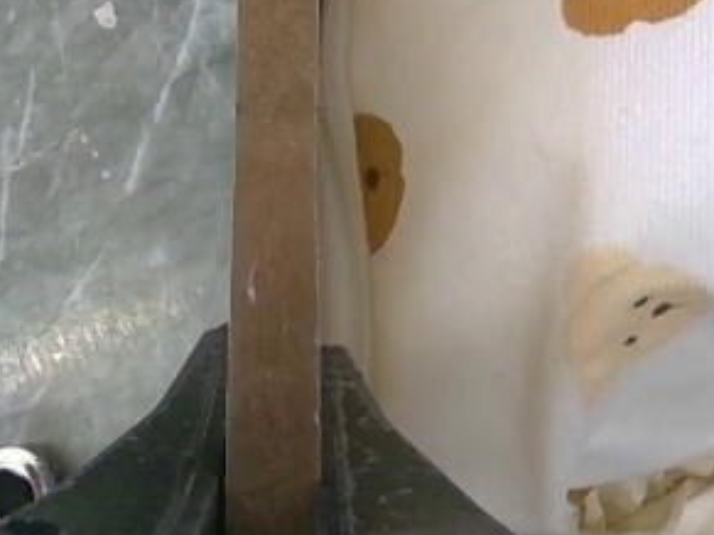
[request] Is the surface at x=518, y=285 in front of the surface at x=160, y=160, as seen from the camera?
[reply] yes
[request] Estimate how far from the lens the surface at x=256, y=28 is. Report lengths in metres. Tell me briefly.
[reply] The depth is 0.103 meters.
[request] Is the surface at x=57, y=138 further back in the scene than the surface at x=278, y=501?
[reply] yes
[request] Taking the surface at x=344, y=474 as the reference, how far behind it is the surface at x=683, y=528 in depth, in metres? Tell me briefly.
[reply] Close to 0.175 meters.
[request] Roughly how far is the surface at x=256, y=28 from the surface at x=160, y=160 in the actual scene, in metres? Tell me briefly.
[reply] It's about 0.256 meters.
